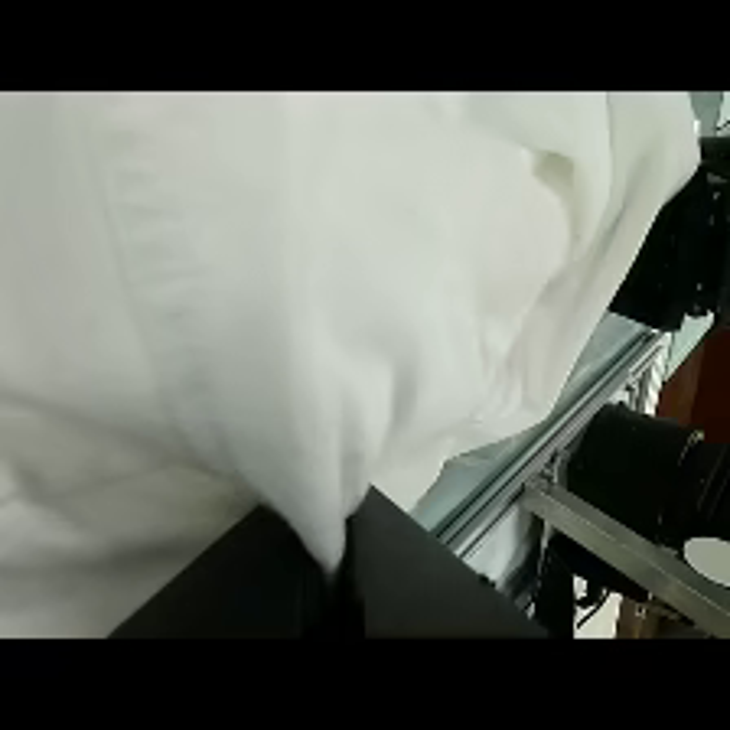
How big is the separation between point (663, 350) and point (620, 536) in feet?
0.98

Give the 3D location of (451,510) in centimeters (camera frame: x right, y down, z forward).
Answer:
(6.6, 7.8, 46.6)

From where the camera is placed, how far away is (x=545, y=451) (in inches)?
21.58

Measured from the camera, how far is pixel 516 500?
53.3 cm

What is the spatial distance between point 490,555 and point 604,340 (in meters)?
0.20

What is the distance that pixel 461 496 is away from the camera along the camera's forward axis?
18.59 inches

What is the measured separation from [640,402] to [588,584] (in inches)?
8.05

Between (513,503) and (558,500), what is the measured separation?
0.110 feet

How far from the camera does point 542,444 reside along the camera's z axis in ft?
1.80

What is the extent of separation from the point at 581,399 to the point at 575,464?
0.163 feet

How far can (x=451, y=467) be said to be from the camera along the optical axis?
0.45 m

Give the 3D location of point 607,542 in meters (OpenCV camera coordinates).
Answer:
(0.173, 0.106, 0.506)

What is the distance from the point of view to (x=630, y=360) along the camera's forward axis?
2.188ft

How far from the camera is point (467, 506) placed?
48.3 cm

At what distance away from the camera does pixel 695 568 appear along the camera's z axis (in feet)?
1.54

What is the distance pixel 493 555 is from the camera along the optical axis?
1.743 feet

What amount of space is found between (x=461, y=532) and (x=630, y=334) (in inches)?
11.07

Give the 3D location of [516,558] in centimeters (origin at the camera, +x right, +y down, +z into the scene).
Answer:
(12.8, 13.2, 56.9)
